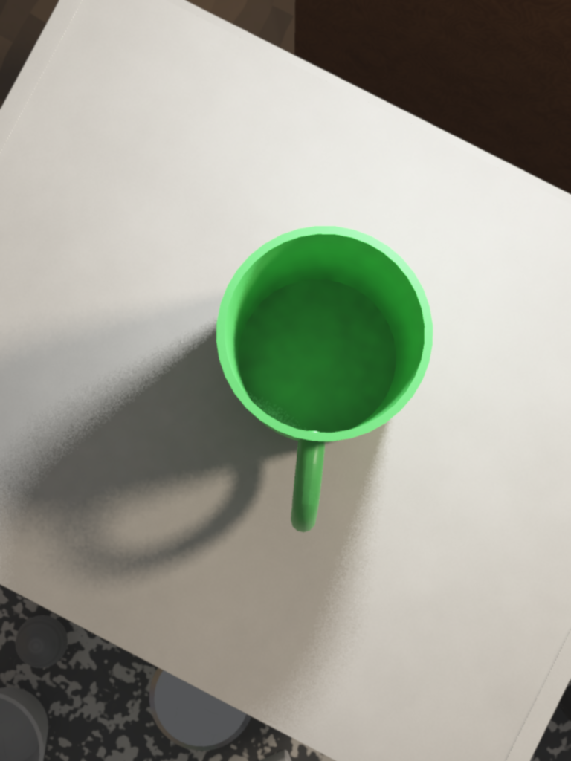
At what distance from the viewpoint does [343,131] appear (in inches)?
20.49

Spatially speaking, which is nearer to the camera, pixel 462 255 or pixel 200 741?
pixel 462 255

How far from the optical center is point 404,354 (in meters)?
0.470

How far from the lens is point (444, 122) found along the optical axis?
127.8cm

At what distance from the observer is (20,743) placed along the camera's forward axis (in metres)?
0.872

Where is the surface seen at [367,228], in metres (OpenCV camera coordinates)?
(0.038, -0.071, 0.518)

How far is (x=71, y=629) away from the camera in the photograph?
88.1 cm

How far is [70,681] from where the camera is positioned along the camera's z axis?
0.879 meters

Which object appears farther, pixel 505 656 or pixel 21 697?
pixel 21 697

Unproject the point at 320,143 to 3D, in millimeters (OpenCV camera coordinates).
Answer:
(17, -111, 520)

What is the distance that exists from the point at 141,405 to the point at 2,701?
18.20 inches

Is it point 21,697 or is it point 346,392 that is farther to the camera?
point 21,697

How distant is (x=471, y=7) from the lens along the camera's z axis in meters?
0.968

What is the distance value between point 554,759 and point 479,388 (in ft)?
1.581

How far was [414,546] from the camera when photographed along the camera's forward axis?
1.668 feet

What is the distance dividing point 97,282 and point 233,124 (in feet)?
0.321

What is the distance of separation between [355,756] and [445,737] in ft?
0.137

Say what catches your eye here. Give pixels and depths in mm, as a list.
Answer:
- mug (323, 342): 510 mm
